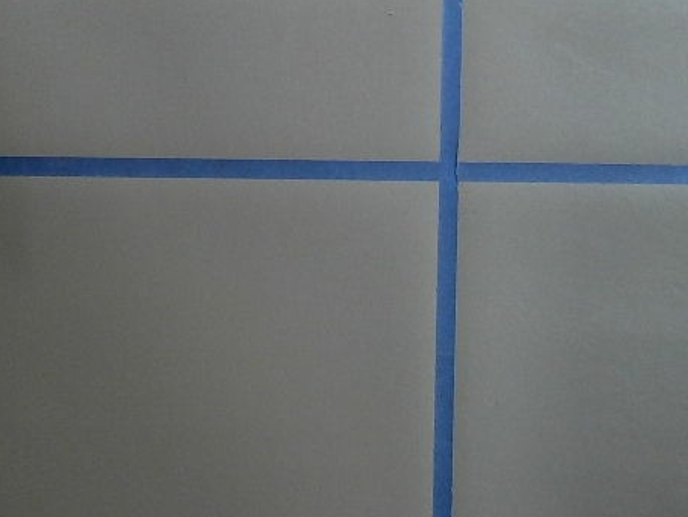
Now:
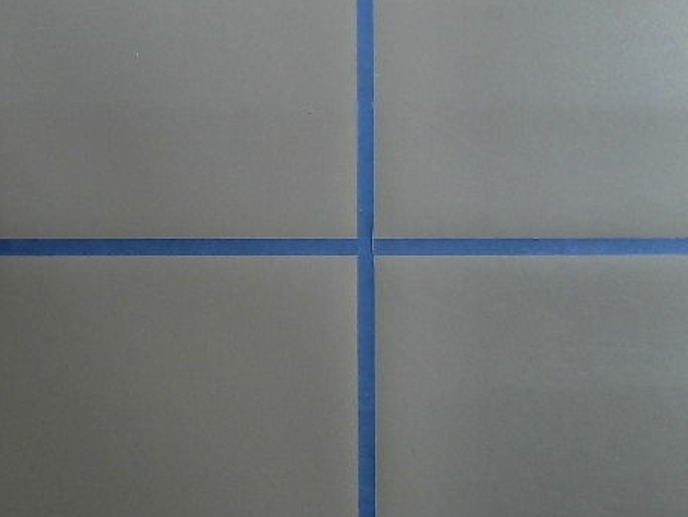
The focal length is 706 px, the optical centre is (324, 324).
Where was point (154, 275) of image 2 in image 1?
[207, 201]
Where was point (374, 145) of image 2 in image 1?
[461, 52]
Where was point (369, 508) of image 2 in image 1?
[446, 463]
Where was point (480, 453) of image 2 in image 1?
[570, 405]
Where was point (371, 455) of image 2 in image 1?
[449, 406]
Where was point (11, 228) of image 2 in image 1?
[43, 145]
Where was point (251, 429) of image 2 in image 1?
[316, 376]
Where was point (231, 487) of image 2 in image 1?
[294, 439]
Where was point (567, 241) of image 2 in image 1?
[676, 168]
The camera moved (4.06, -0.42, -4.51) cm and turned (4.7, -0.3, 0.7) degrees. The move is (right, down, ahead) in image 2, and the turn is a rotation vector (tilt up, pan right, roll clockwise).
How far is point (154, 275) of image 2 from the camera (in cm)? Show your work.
Match in image 1: (207, 201)
Lens distortion: small
With the camera's turn undone = (207, 201) rotated by (-4.7, 0.3, -0.7) degrees = (211, 261)
Parallax in x = 211 − 154 = 57 px
Pixels from centre = 211 − 324 = -113 px
Depth = (focal length × move right − pixels from centre × move ahead) / parallax = (706 × 4.06 − (-113) × (-4.51)) / 57 = (2866.36 − 509.63) / 57 = 2356.73 / 57 = 41.3 cm
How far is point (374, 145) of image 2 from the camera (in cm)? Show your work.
Match in image 1: (461, 52)
Lens distortion: small
With the camera's turn undone = (461, 52) rotated by (-4.7, 0.3, -0.7) degrees = (458, 115)
Parallax in x = 458 − 374 = 84 px
Pixels from centre = 458 − 324 = 134 px
Depth = (focal length × move right − pixels from centre × move ahead) / parallax = (706 × 4.06 − 134 × (-4.51)) / 84 = (2866.36 − (-604.34)) / 84 = 3470.7 / 84 = 41.3 cm
